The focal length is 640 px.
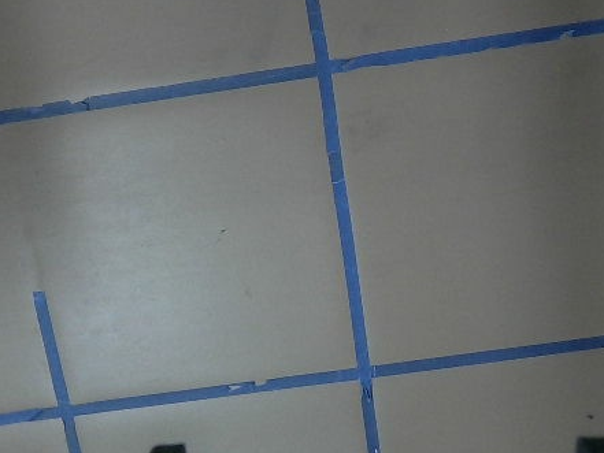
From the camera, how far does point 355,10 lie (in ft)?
1.506

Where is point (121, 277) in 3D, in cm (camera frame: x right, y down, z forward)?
(-14.1, 4.0, 50.6)

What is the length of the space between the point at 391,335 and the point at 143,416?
0.697 ft

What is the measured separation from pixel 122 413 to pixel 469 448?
0.284 m

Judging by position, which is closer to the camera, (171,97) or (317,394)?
(171,97)

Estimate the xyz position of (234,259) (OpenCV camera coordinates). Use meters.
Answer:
(-0.052, 0.026, 0.498)

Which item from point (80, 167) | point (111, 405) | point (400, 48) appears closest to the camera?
point (400, 48)

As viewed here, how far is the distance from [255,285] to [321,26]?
202mm

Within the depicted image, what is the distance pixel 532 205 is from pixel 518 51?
0.378ft

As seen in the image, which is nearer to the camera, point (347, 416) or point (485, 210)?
point (485, 210)

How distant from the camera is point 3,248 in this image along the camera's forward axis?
507 millimetres

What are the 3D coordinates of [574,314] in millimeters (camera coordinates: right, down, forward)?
(213, 69, 490)

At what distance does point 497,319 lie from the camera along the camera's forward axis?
1.621ft

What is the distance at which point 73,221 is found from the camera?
1.640 feet

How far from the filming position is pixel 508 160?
0.472m

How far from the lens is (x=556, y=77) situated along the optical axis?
1.504 ft

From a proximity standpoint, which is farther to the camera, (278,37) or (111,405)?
(111,405)

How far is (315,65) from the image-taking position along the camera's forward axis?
468 mm

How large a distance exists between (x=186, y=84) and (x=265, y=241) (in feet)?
0.431

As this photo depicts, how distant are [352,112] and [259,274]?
0.143 meters

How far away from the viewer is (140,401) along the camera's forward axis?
52.3 centimetres

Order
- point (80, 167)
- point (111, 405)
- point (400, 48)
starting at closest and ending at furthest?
point (400, 48)
point (80, 167)
point (111, 405)

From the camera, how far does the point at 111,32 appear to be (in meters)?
0.473
